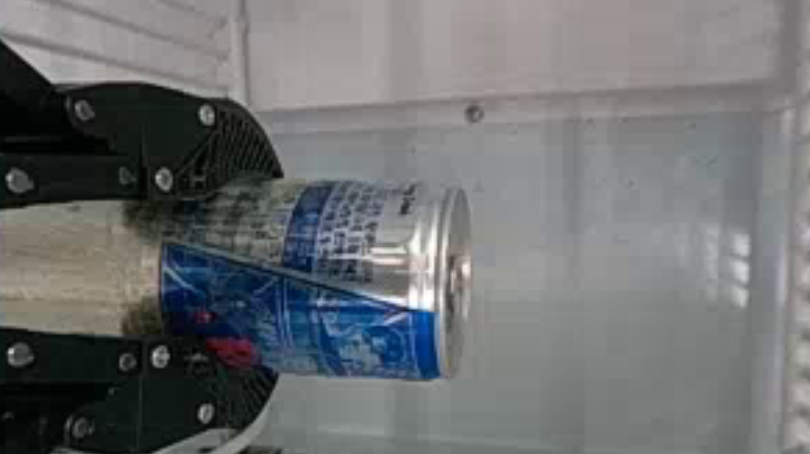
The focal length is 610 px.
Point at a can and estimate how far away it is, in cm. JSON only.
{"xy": [307, 274], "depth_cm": 14.5}
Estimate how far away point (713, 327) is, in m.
0.304
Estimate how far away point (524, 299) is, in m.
0.325
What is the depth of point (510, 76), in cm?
29.4
